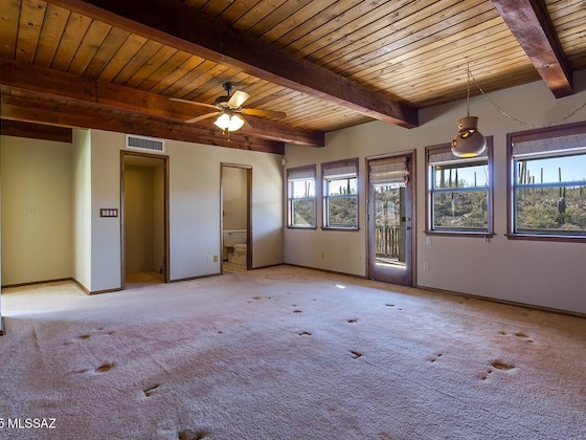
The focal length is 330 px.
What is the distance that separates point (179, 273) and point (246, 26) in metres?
4.33

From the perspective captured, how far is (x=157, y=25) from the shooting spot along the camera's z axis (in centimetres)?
238

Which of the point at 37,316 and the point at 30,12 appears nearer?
the point at 30,12

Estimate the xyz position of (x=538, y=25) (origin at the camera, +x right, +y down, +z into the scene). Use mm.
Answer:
(1837, -1451, 2394)

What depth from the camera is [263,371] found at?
2.46 meters

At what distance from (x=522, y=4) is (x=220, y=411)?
3.28 meters

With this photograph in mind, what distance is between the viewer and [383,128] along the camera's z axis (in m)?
5.52

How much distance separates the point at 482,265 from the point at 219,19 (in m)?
4.26

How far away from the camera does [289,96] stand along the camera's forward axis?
443 centimetres

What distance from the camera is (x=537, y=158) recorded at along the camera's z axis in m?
3.96

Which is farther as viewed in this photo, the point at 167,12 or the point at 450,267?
the point at 450,267

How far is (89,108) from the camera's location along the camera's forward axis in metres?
4.82

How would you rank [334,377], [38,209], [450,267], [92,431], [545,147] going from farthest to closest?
[38,209], [450,267], [545,147], [334,377], [92,431]

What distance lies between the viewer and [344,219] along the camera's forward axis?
632 centimetres

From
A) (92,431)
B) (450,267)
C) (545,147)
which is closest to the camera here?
(92,431)

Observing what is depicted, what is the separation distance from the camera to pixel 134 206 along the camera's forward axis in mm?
6881

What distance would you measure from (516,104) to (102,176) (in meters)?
5.90

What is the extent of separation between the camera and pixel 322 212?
21.6 feet

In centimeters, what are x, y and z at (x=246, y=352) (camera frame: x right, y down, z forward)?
(-39, 113, 280)

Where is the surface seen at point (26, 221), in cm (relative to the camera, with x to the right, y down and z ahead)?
(-455, 3, 570)

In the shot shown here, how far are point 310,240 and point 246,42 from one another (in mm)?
4477

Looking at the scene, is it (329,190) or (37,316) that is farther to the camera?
(329,190)

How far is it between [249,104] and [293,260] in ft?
11.9
